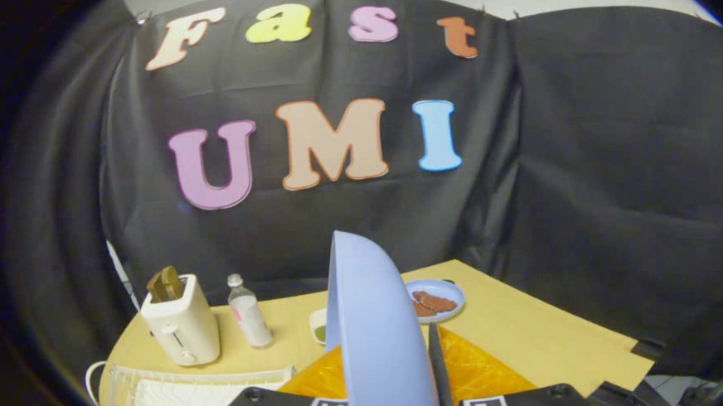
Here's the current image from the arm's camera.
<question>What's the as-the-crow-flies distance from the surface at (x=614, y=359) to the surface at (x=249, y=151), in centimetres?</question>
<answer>111.5</answer>
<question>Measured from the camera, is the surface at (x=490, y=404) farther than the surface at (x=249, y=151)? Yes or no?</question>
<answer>no</answer>
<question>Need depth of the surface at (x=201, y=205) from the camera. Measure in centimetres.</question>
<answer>77.4</answer>
